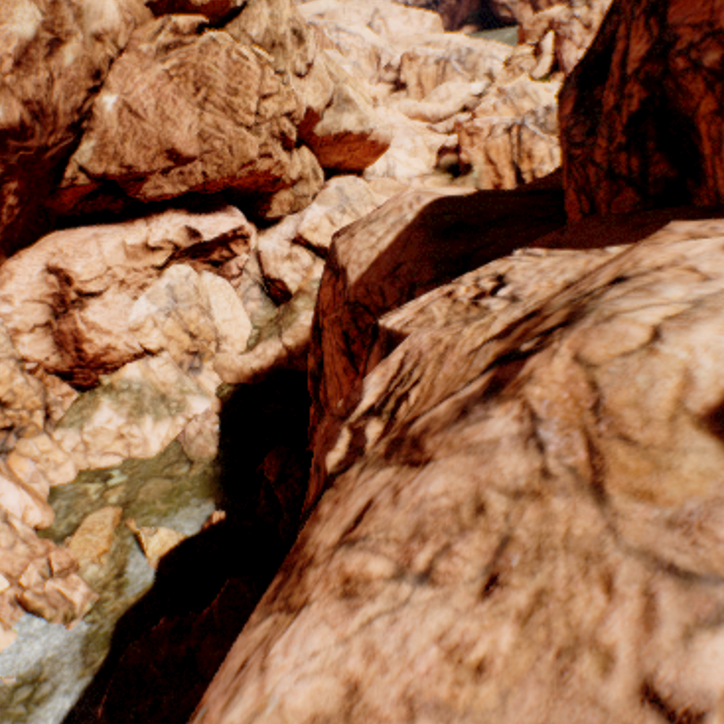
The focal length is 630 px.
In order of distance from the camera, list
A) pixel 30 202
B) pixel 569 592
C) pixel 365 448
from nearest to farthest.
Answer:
pixel 569 592
pixel 365 448
pixel 30 202

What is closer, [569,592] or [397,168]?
[569,592]

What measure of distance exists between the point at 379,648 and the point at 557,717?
58.1 inches

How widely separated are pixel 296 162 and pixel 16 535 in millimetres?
28486

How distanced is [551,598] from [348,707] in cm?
178

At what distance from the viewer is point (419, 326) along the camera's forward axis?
34.6 ft

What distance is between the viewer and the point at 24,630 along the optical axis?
24929 mm

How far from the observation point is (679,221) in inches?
389

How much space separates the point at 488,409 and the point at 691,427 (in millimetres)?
1964

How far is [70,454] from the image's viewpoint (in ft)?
110

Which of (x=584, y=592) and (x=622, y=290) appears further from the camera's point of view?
(x=622, y=290)

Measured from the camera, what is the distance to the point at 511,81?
58.0 m

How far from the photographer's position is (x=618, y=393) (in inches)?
246

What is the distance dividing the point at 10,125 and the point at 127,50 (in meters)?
10.9

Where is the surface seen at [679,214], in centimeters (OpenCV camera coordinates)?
(520, -254, 1096)

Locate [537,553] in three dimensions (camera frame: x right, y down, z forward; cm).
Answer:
(135, 147, 549)

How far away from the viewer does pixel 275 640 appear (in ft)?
20.3

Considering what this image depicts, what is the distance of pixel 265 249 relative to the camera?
42.6 metres

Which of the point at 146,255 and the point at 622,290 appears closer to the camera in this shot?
the point at 622,290

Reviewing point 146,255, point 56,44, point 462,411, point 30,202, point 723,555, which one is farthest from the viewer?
point 146,255

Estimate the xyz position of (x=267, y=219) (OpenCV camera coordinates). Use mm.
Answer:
(-7042, -10525, 44740)

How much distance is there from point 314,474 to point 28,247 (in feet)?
104

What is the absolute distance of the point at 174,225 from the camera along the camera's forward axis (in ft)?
119
